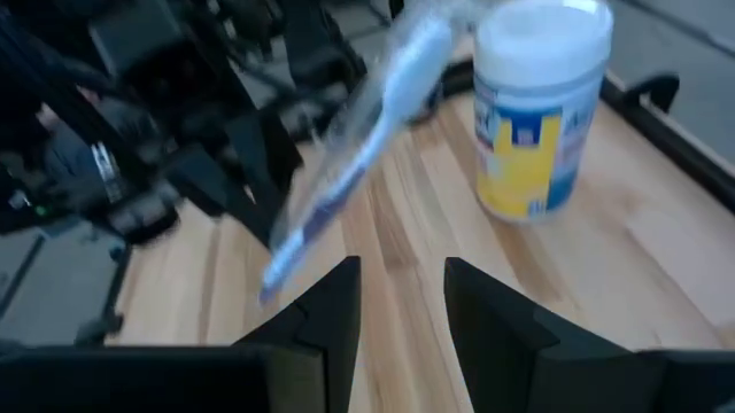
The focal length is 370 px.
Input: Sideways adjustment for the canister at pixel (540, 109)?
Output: 0.132 m right
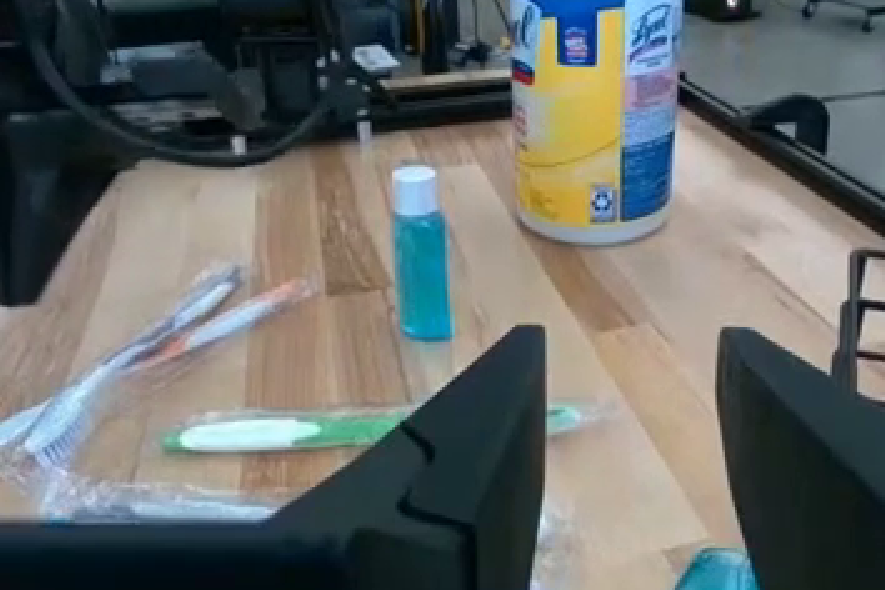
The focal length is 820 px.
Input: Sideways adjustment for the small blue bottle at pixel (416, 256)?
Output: 0.083 m left
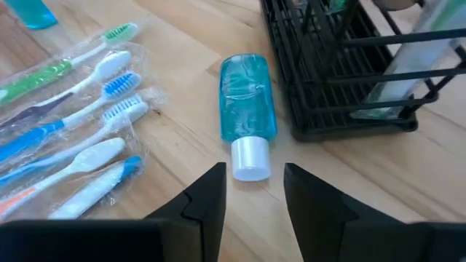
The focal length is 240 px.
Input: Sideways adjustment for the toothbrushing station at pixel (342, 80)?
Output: 0.040 m right
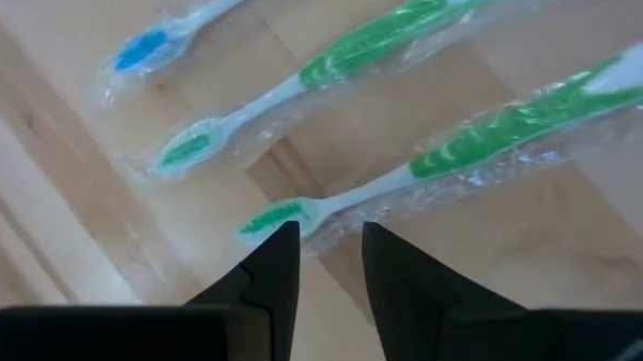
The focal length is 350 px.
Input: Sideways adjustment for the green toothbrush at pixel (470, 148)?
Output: 0.044 m right
